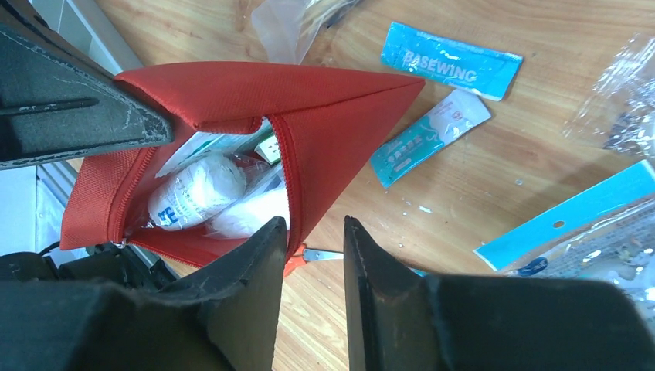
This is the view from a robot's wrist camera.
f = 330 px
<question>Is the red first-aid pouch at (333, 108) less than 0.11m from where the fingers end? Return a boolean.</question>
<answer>True</answer>
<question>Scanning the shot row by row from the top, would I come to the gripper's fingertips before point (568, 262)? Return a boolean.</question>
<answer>True</answer>
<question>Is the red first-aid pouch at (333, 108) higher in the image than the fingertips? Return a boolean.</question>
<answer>True</answer>
